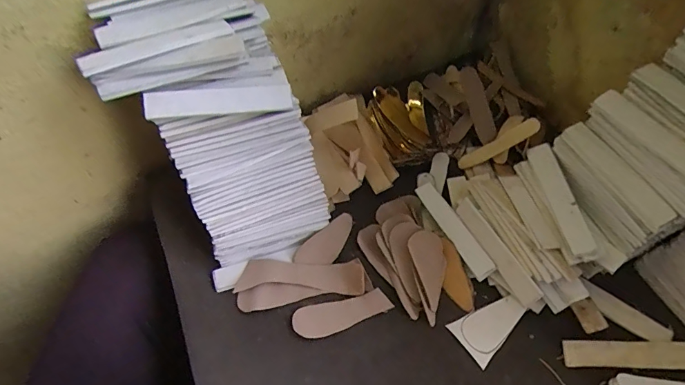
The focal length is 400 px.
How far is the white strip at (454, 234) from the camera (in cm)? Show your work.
Edges: (423, 184), (488, 276)
True size ≈ 10.8 cm
Size in pixels = √((488 − 423)² + (276 − 184)²) = 113 px
Distance from the camera = focal length × true size ÷ size in pixels = 400 × 10.8 ÷ 113 = 38.2 cm
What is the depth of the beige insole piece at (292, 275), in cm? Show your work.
Edges: (238, 278), (365, 280)
True size ≈ 11.6 cm
Size in pixels = √((365 − 238)² + (280 − 278)²) = 127 px
Distance from the camera = focal length × true size ÷ size in pixels = 400 × 11.6 ÷ 127 = 36.5 cm
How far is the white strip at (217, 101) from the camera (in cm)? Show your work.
Edges: (143, 108), (292, 95)
True size ≈ 11.5 cm
Size in pixels = √((292 − 143)² + (108 − 95)²) = 150 px
Distance from the camera = focal length × true size ÷ size in pixels = 400 × 11.5 ÷ 150 = 30.7 cm
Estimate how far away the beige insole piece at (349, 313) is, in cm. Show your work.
Edges: (292, 328), (392, 303)
True size ≈ 9.0 cm
Size in pixels = √((392 − 292)² + (328 − 303)²) = 103 px
Distance from the camera = focal length × true size ÷ size in pixels = 400 × 9.0 ÷ 103 = 35.0 cm
